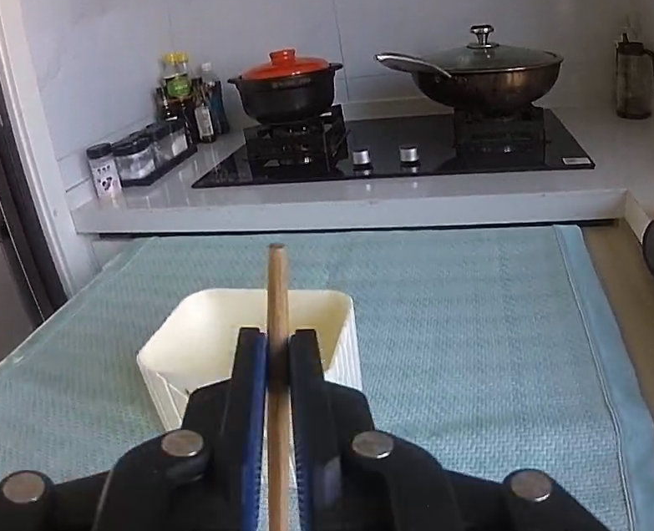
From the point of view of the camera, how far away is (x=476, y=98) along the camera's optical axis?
87.4 centimetres

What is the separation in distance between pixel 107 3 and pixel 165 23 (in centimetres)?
26.8

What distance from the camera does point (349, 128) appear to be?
1202 mm

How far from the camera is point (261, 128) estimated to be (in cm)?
107.8

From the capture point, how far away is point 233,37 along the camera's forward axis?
50.53 inches

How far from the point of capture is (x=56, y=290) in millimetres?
991

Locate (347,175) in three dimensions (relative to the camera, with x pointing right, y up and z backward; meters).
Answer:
(0.036, 0.158, -0.903)

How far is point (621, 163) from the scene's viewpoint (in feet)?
2.573

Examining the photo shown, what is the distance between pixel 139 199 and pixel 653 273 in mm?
910

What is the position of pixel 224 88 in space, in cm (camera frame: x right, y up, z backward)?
(-28.2, 48.8, -134.6)

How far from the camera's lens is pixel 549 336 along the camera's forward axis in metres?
0.537

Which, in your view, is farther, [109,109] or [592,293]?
[109,109]

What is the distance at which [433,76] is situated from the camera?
34.57 inches

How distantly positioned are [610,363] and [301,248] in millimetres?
493

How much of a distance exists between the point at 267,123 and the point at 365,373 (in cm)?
68.8

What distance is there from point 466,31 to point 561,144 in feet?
1.472

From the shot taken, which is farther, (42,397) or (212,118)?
(212,118)

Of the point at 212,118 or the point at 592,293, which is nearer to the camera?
the point at 592,293

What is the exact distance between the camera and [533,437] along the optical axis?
0.418 meters

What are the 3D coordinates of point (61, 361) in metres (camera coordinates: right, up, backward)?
(-0.344, -0.135, -0.605)

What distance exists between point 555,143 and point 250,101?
2.071 feet

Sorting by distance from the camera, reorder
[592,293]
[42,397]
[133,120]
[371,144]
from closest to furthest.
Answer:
[42,397]
[592,293]
[371,144]
[133,120]

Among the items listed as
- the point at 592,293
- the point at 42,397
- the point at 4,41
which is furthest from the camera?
the point at 4,41
